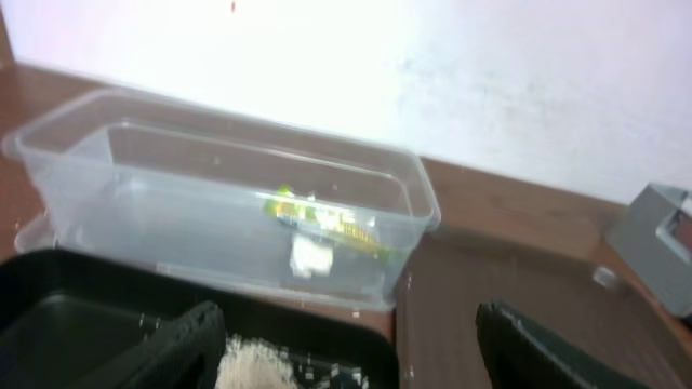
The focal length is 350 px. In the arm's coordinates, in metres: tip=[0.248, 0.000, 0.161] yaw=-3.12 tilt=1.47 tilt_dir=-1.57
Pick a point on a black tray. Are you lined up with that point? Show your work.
Black tray: at (84, 306)
Going straight down, the gripper lands: below the image
Offset right in the image ≈ -0.156 m
Offset up in the image ≈ 0.108 m
Image right, in the arm's axes = (cos(yaw), sin(yaw)) = (cos(-3.12), sin(-3.12)) = (-1.000, -0.022)
Image up, in the arm's axes = (-sin(yaw), cos(yaw)) = (0.022, -1.000)
Move = offset right × image right + offset up × image up = -0.156 × (-1.000, -0.022) + 0.108 × (0.022, -1.000) = (0.158, -0.105) m
New position = tip + move = (0.248, 0.000) + (0.158, -0.105) = (0.406, -0.105) m
Length of the move = √(0.158² + (-0.105)²) = 0.190 m
Lined up (within 0.02 m)? 0.190 ≥ 0.02, so no
